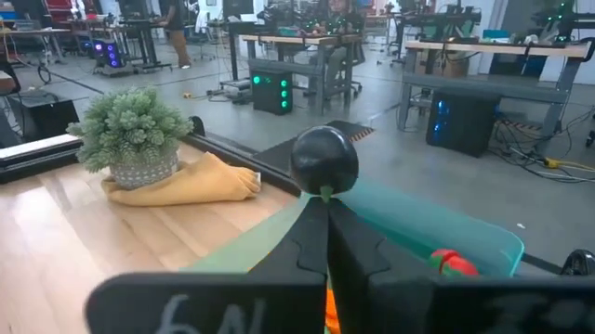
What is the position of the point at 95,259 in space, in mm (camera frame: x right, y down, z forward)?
(-223, 105, 329)

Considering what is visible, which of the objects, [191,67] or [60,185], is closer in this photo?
[60,185]

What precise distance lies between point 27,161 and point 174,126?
0.313 m

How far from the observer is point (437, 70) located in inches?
127.06

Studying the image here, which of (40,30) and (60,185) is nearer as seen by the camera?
(60,185)

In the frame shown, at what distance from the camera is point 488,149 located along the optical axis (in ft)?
8.801

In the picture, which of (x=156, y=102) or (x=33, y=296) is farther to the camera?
(x=156, y=102)

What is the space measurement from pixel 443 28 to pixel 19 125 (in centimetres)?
369.1

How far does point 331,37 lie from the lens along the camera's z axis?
3.258 metres

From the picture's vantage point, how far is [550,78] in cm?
291.5

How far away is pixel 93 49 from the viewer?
198.48 inches

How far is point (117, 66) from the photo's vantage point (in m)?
5.062

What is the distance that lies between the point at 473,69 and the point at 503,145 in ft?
2.901

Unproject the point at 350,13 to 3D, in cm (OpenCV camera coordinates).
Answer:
(67.3, -185.5, 366.4)

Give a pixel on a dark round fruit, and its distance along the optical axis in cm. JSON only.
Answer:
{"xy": [324, 160], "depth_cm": 11.3}

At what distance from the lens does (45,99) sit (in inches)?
82.11

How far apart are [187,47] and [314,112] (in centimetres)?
272.2

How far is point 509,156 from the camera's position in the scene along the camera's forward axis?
8.401 ft
